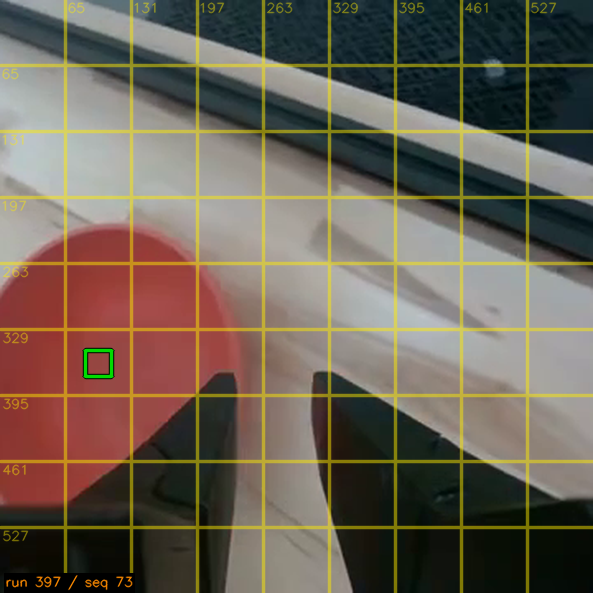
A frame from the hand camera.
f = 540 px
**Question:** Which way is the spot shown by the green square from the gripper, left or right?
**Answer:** left

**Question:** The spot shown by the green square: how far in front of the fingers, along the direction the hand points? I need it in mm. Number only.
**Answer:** 191

